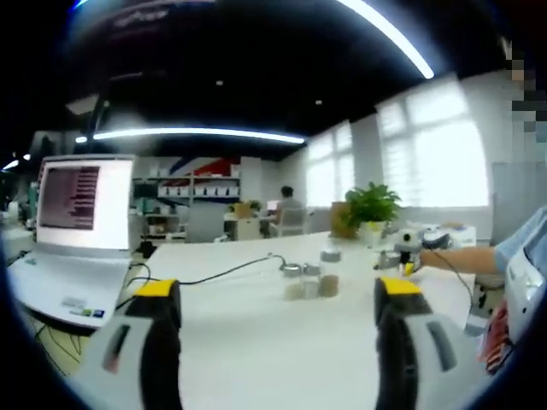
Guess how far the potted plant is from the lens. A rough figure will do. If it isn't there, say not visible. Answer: Depth: 3 feet.
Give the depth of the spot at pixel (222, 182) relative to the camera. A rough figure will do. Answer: Approximately 17 feet.
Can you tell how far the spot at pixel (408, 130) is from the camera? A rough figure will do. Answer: Maybe 6 feet.
